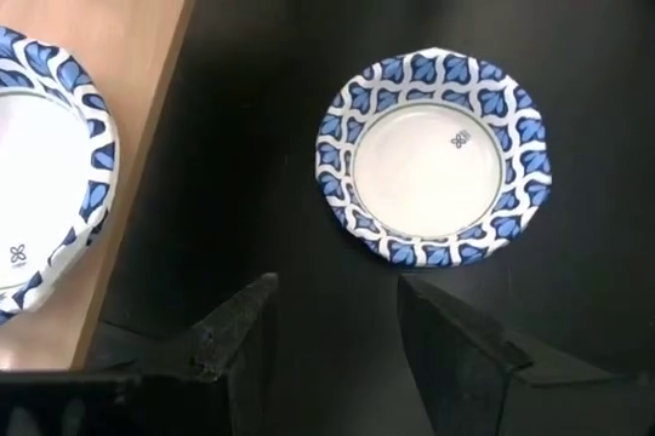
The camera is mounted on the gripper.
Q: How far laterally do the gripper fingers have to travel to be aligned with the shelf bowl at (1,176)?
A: 208mm to the left.
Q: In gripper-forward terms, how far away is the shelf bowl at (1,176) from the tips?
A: 153mm.
